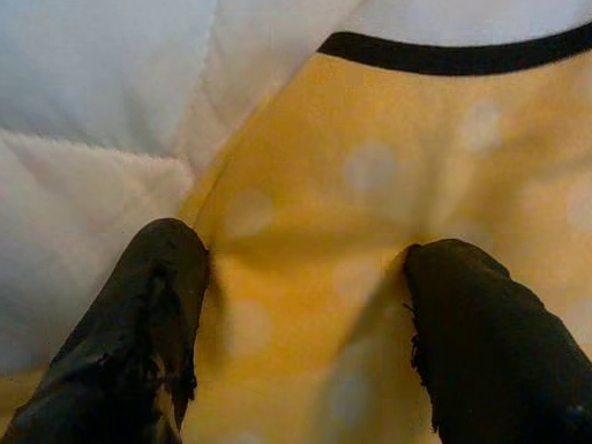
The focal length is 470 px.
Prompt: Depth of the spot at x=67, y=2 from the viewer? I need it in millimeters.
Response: 75 millimeters

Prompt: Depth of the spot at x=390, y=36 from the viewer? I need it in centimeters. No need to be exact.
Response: 9 centimeters

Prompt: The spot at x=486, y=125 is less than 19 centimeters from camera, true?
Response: Yes

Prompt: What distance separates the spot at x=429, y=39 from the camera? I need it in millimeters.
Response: 93 millimeters

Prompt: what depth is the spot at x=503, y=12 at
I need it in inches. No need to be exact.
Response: 4 inches

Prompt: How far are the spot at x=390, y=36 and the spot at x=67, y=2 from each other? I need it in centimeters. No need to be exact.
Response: 6 centimeters

